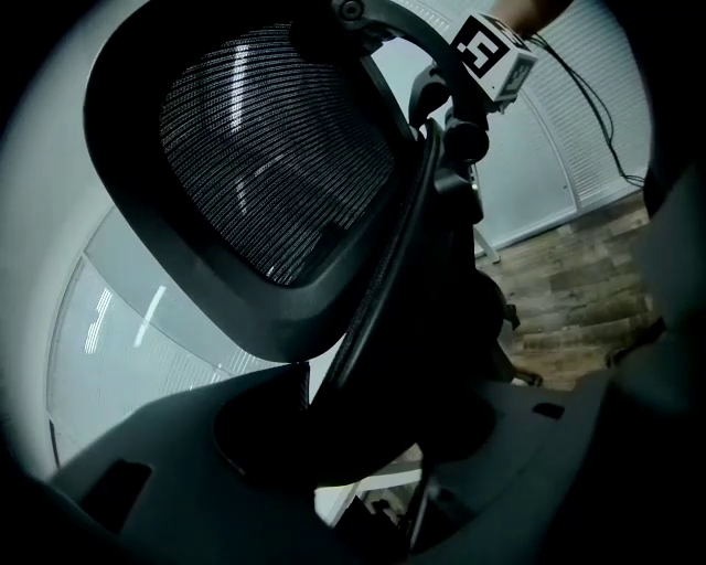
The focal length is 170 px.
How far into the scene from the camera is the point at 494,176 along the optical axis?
610 mm

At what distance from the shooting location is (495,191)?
672 millimetres

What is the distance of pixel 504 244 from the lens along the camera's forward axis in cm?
90.8

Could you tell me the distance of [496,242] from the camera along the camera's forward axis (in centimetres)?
92.1

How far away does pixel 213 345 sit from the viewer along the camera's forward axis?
642mm

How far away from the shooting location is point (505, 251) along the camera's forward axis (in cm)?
90.4

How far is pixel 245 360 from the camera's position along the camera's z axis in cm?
69.7

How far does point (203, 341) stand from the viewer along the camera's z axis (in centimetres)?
62.4

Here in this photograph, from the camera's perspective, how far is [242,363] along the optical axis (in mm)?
687
